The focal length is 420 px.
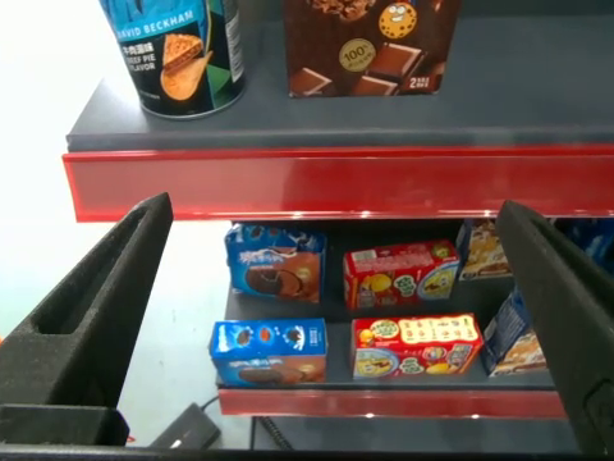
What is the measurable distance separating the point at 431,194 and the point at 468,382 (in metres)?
0.387

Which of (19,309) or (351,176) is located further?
(19,309)

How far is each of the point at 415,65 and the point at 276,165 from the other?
0.096 meters

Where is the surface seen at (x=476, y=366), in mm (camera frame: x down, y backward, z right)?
(177, -542, 220)

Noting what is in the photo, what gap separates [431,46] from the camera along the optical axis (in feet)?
0.746

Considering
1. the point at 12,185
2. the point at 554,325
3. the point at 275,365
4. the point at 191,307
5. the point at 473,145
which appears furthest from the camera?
the point at 12,185

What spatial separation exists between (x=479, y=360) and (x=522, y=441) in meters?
0.208

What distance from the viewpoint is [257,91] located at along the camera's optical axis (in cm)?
25.5

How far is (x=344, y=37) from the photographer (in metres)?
0.223

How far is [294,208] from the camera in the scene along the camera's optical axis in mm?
241

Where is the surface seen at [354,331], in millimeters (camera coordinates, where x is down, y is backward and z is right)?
(119, -497, 57)

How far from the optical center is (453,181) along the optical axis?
0.761 feet

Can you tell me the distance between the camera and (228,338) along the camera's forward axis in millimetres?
491

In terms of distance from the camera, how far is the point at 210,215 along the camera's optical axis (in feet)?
0.803

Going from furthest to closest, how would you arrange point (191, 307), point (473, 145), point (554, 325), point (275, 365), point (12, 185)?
point (12, 185) > point (191, 307) > point (275, 365) > point (473, 145) > point (554, 325)

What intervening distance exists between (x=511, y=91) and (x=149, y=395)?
1.042 m

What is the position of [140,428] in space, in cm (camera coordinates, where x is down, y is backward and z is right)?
(46.7, -97.0, -39.4)

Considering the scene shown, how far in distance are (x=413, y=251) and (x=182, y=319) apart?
789 mm

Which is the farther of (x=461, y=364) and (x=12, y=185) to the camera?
(x=12, y=185)

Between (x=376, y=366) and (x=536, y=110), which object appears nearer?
(x=536, y=110)

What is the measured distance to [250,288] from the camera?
611 mm

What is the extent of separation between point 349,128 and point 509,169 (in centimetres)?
8.9

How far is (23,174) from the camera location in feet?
4.985
